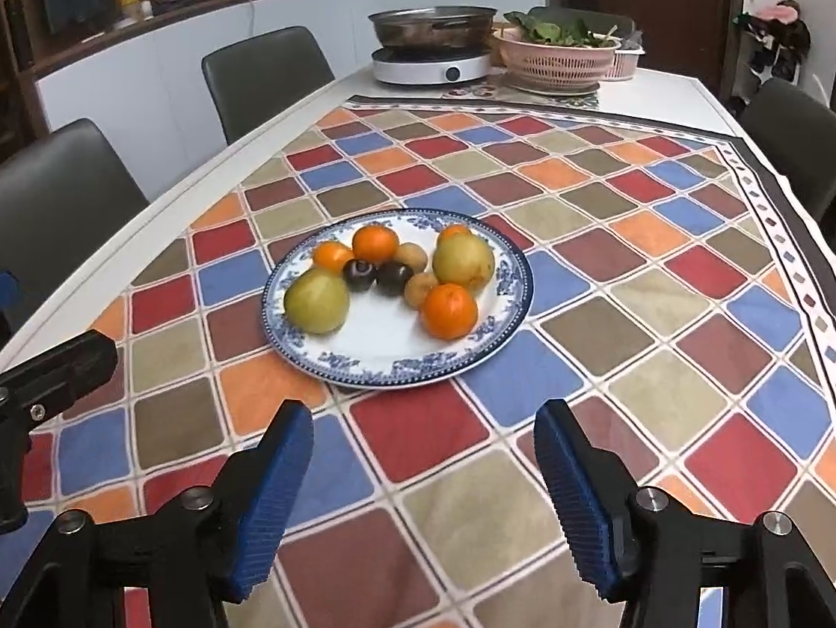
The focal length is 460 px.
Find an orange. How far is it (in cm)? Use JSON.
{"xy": [447, 311], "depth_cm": 31.3}
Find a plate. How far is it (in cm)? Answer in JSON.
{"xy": [380, 344], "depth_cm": 32.9}
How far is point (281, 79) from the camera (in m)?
0.97
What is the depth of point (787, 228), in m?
0.42
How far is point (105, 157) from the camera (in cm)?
76.3
